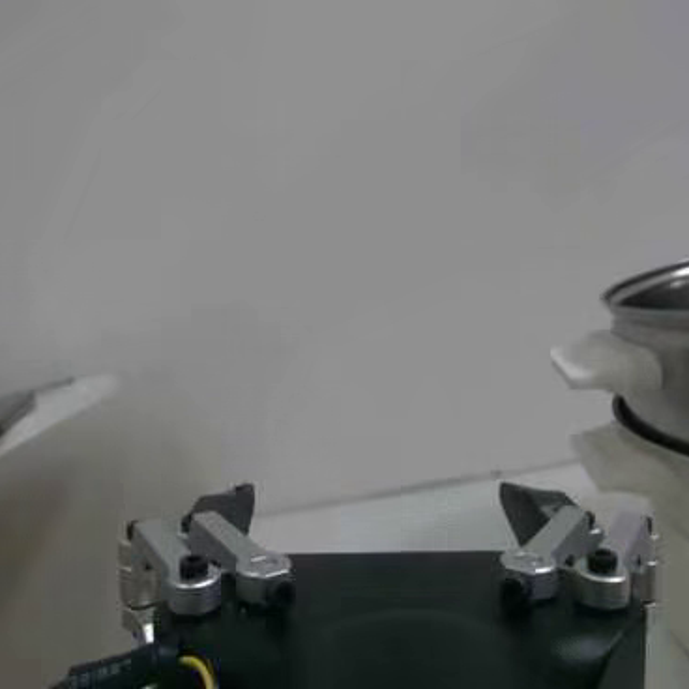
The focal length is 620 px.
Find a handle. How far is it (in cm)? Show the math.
Location: (609, 364)
Edge pixels: (555, 363), (659, 363)
Apparent size = 659 - 555 = 104 px
True size ~ 5.5 cm
Depth = focal length * true size / apparent size = 620 * 5.5 / 104 = 32.8 cm
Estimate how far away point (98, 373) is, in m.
0.734
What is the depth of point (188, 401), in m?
0.729
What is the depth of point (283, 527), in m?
0.690
